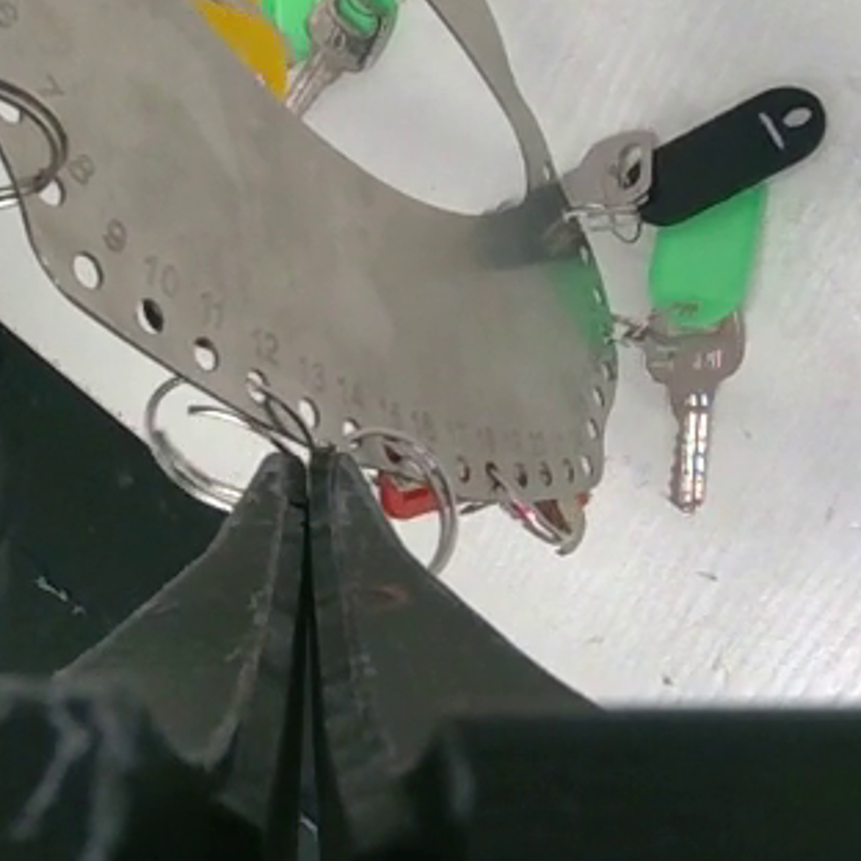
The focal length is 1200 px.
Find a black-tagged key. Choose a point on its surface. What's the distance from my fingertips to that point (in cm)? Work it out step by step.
Where the fingertips would meet: pixel (309, 476), depth ≈ 14.9 cm
Black-tagged key: pixel (727, 155), depth ≈ 27.9 cm
Forward = object depth − fingertip depth = 27.9 − 14.9 = 13.0 cm
Right of the fingertips ≈ 9.7 cm
Down from the fingertips ≈ -5.9 cm
Total distance = √(forward² + right² + down²) = √(13.0² + 9.7² + (-5.9)²) = 17.3 cm
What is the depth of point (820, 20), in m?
0.273
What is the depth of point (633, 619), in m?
0.300
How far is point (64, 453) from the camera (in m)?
0.395
